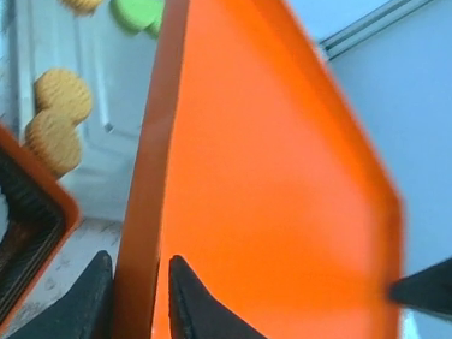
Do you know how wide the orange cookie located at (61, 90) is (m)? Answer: 0.049 meters, roughly.
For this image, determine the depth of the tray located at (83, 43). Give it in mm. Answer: Its depth is about 467 millimeters.
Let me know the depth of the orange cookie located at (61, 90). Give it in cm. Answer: The depth is 41.1 centimeters.
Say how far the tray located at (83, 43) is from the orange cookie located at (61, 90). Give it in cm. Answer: I'd say 7.8 centimeters.
